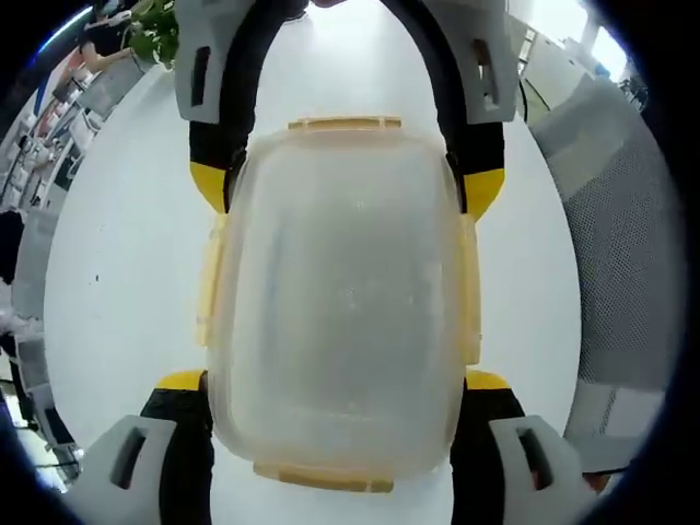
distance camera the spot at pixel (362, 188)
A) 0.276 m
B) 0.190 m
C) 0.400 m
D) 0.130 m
B) 0.190 m
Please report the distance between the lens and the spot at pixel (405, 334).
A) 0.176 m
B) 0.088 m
A) 0.176 m
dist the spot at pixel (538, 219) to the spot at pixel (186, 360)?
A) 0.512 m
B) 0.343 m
B) 0.343 m
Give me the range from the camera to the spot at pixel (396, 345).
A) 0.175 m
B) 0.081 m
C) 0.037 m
A) 0.175 m
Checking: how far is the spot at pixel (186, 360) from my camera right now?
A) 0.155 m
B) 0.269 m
A) 0.155 m
